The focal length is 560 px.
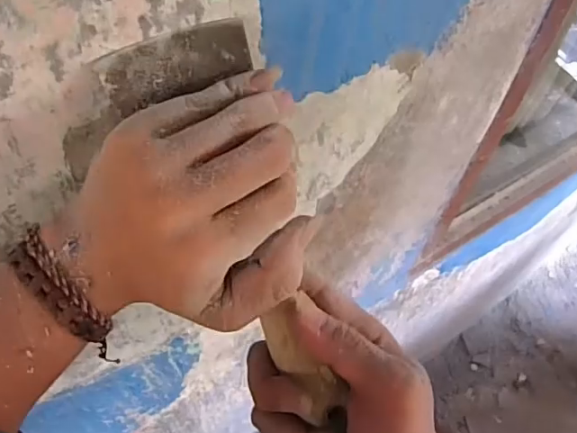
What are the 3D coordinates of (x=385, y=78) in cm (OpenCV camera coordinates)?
(6.4, -8.9, 35.1)

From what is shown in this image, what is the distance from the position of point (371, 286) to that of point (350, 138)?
0.331 meters

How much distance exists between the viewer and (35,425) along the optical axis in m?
0.450

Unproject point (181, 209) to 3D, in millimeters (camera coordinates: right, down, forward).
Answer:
(-37, -2, 189)

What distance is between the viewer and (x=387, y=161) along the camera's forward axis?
44.0 cm

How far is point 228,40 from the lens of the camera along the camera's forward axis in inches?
9.48

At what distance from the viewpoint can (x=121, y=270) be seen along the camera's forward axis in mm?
219

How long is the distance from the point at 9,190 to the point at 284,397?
158 mm

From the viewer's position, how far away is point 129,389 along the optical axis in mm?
504

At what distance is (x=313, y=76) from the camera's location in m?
0.306

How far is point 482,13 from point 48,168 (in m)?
0.296

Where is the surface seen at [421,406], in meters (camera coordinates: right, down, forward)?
(0.058, 0.085, 0.231)

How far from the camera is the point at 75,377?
0.410 meters

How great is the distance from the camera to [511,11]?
0.371 metres

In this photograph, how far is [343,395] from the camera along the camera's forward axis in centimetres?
24.8
